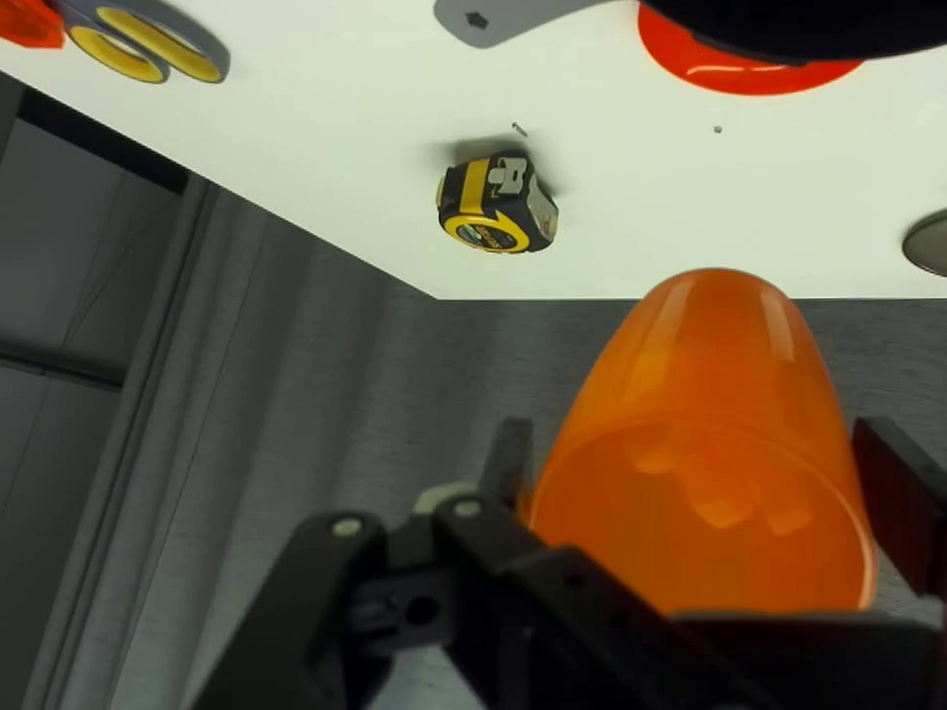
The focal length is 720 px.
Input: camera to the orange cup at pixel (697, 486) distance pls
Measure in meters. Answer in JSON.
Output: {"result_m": 0.186}
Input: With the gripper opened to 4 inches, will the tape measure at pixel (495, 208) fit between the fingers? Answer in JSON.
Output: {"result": true}
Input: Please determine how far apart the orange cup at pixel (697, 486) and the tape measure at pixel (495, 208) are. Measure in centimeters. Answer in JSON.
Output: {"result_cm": 29.9}
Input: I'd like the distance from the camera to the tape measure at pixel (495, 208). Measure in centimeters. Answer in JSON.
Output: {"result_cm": 44.8}
